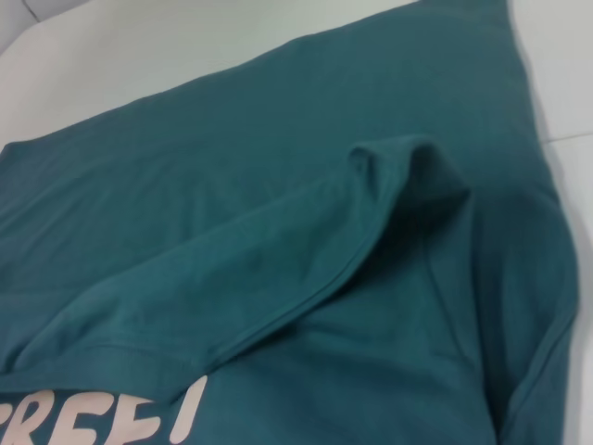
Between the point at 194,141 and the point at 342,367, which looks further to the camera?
the point at 194,141

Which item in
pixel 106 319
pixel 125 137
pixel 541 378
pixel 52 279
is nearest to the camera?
pixel 541 378

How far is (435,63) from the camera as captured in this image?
1.334ft

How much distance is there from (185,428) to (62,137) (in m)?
0.441

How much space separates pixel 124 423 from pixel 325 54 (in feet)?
1.105

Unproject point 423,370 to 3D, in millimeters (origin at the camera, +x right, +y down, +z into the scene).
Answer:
(52, 62, 242)

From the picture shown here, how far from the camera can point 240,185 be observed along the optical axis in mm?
408

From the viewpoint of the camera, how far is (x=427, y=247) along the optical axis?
286 millimetres

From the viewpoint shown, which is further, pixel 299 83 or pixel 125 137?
pixel 125 137

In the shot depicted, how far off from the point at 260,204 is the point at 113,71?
1.320 feet

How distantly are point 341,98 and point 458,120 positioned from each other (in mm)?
107

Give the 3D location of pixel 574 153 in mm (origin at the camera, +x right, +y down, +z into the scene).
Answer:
(145, -38, 303)

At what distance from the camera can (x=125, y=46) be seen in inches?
28.80

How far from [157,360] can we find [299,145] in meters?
0.183

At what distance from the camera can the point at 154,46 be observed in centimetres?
68.9

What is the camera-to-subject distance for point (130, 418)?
11.31 inches

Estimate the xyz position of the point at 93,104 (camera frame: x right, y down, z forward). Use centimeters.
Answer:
(-23.7, -13.7, 64.3)

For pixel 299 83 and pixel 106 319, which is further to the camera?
pixel 299 83

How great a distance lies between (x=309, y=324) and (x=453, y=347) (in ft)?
0.246

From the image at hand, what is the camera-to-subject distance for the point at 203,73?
0.573m

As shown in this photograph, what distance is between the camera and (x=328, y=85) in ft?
1.478

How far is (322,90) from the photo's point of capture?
1.476ft

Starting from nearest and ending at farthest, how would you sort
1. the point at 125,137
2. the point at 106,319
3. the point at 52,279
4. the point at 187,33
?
the point at 106,319, the point at 52,279, the point at 125,137, the point at 187,33
